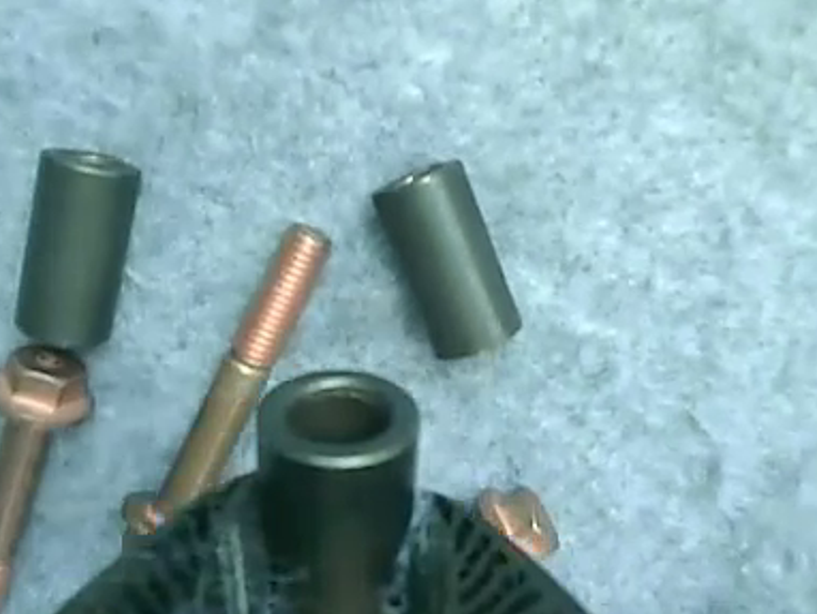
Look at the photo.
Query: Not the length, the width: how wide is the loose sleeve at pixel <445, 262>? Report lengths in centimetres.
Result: 1.7 cm
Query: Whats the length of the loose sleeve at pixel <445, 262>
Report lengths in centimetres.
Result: 3.4 cm
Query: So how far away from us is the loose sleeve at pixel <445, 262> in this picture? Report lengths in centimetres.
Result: 17.2 cm
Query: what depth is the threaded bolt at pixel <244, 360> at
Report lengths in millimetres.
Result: 185 mm
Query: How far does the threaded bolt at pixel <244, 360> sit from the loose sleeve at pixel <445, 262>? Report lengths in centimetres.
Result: 4.4 cm
